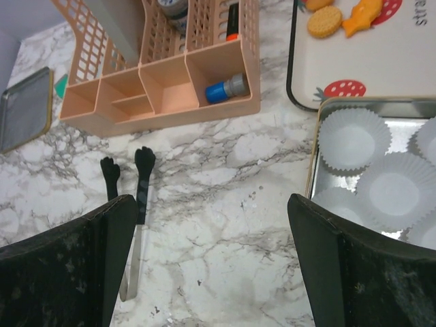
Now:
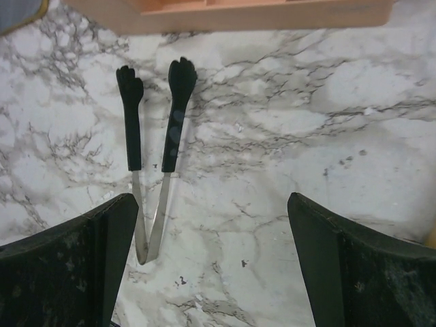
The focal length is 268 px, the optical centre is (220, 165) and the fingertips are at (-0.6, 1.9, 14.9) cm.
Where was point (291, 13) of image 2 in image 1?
[206, 113]
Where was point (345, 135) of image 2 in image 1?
[249, 178]
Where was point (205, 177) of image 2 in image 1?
[166, 224]
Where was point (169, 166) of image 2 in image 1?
[140, 219]
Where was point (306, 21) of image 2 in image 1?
[216, 115]
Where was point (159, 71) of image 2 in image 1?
[130, 157]
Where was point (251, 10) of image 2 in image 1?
[182, 114]
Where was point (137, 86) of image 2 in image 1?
[116, 169]
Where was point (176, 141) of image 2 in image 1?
[143, 202]
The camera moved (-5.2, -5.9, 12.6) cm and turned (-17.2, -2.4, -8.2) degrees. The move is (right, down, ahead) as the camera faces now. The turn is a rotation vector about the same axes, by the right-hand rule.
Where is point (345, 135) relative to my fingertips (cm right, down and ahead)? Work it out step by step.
In image 1: (249, 178)
Lens distortion: small
Corrected for the turn = (249, 178) rotated by (17.2, 2.4, 8.2) degrees = (265, 101)
Shift in x = 265 − 345 = -80 px
Pixels from centre = 265 − 220 = 45 px
Depth = (focal length × move right − pixels from centre × move ahead) / shift = (268 × (-5.2) − 45 × 12.6) / (-80) = (-1393.6 − 567) / (-80) = -1960.6 / (-80) = 24.5 cm
Right of the camera ≈ 11.6 cm
Down from the camera ≈ -2.8 cm
Offset = (right, down, depth) − fingertips = (11.6, -2.8, 24.5) − (-0.6, 1.9, 14.9) = (12.2, -4.7, 9.6) cm
Between the fingers? no
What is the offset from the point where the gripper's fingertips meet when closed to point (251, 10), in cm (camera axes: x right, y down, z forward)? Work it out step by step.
In image 1: (182, 114)
Lens distortion: small
Corrected for the turn = (182, 114) rotated by (17.2, 2.4, 8.2) degrees = (204, 19)
Shift in x = 204 − 251 = -47 px
Pixels from centre = 204 − 220 = -16 px
Depth = (focal length × move right − pixels from centre × move ahead) / shift = (268 × (-5.2) − (-16) × 12.6) / (-47) = (-1393.6 − (-201.6)) / (-47) = -1192 / (-47) = 25.4 cm
Right of the camera ≈ 3.0 cm
Down from the camera ≈ -14.9 cm
Offset = (right, down, depth) − fingertips = (3.0, -14.9, 25.4) − (-0.6, 1.9, 14.9) = (3.6, -16.8, 10.5) cm
Between the fingers? no
